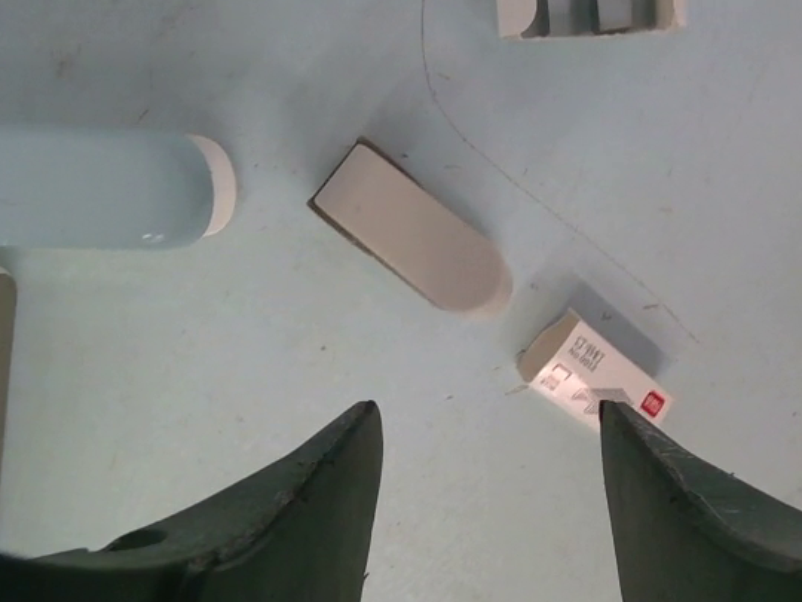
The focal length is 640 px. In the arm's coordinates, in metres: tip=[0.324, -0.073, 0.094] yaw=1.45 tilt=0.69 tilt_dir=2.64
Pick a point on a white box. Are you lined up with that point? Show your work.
White box: pixel (574, 366)
Going straight down, the gripper lands at: (423, 335)
Offset right in the image ≈ 0.050 m
Offset up in the image ≈ -0.011 m
Image right, in the arm's axes = (cos(yaw), sin(yaw)) = (cos(1.45), sin(1.45)) = (0.121, 0.993)
Image up, in the arm's axes = (-sin(yaw), cos(yaw)) = (-0.993, 0.121)
Move = offset right · image right + offset up · image up = 0.050 · (0.121, 0.993) + (-0.011) · (-0.993, 0.121) = (0.017, 0.048) m
New position = tip + move = (0.324, -0.073) + (0.017, 0.048) = (0.341, -0.025) m
Length of the move = √(0.017² + 0.048²) = 0.051 m
Lined up (within 0.02 m)? 0.051 ≥ 0.02, so no
